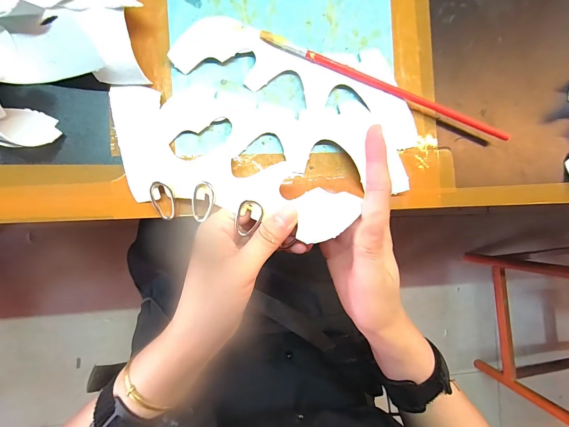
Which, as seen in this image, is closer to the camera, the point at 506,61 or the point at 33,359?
the point at 506,61

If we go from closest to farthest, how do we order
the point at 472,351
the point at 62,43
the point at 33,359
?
1. the point at 62,43
2. the point at 33,359
3. the point at 472,351

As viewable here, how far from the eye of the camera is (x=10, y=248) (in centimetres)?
88.2

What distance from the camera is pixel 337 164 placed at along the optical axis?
0.265 metres

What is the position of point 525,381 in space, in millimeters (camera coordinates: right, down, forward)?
(1117, 779, 1334)

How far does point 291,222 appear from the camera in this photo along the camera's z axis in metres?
0.203

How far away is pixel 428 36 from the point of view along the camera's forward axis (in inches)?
11.11

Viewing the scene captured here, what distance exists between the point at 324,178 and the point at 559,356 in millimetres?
1508

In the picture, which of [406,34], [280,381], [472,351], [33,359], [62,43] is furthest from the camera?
[472,351]

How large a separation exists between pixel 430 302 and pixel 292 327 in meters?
0.921

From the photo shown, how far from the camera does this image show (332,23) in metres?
0.268

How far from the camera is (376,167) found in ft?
0.654

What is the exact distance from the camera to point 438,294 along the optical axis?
3.563ft

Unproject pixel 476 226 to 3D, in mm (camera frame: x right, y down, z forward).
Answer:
(773, 52, 1157)

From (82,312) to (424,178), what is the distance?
1.107 metres

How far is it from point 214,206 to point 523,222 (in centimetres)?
141.0

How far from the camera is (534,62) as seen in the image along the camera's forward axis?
30.3 centimetres

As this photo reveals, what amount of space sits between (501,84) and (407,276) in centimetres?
98.3

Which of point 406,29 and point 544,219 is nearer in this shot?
point 406,29

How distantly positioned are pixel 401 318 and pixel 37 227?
108.8 cm

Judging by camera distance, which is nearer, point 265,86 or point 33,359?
point 265,86

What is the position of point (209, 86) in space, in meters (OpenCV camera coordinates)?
(-0.065, -0.110, 0.250)

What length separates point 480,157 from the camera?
0.290 meters
